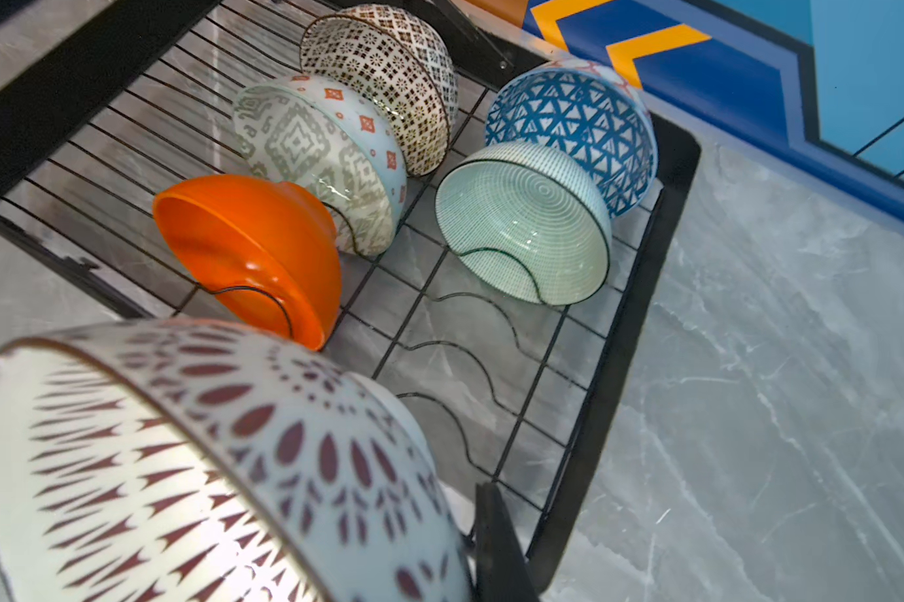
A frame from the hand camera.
- the orange bowl width across: 10.3 cm
- depth order the dish rack vs the orange bowl - farther: the dish rack
